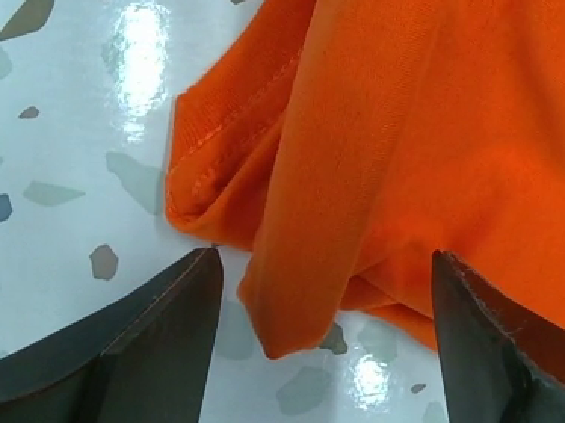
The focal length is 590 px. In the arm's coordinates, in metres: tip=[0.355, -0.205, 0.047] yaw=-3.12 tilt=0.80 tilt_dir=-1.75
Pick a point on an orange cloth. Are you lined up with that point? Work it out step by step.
Orange cloth: pixel (537, 47)
Where the gripper would land, going straight down: (324, 262)
Offset right in the image ≈ 0.052 m
Offset up in the image ≈ 0.055 m
Image right, in the arm's axes = (cos(yaw), sin(yaw)) = (cos(-3.12), sin(-3.12)) = (-1.000, -0.022)
Image up, in the arm's axes = (-sin(yaw), cos(yaw)) = (0.022, -1.000)
Move = offset right × image right + offset up × image up = 0.052 × (-1.000, -0.022) + 0.055 × (0.022, -1.000) = (-0.051, -0.056) m
New position = tip + move = (0.355, -0.205) + (-0.051, -0.056) = (0.304, -0.261) m
Distance to move = √((-0.051)² + (-0.056)²) = 0.076 m
Lined up (within 0.02 m)? 0.076 ≥ 0.02, so no
